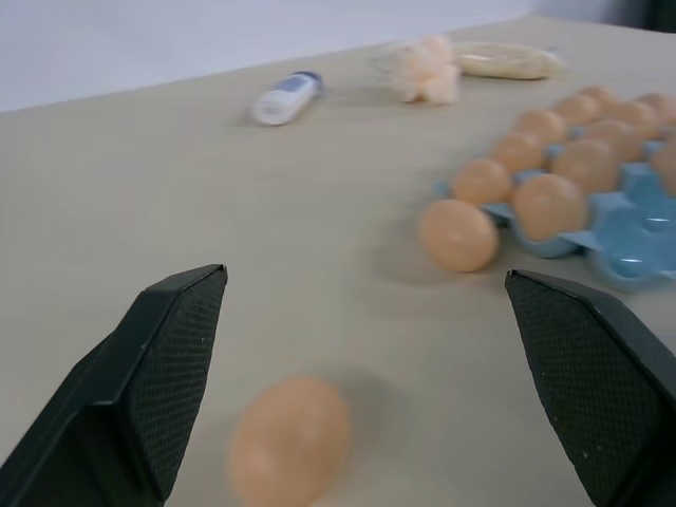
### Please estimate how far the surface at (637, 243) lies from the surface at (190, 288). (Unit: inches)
It's about 9.3 in.

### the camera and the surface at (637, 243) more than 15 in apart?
No

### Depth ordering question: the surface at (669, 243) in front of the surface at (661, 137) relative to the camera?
Yes

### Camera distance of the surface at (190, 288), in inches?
The surface at (190, 288) sits about 3.1 in away.

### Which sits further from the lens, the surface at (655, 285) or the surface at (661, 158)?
The surface at (661, 158).

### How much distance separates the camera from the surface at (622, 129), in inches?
Maybe 10.9 in.

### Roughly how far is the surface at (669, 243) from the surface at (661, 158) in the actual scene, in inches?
They're about 3.1 in apart.

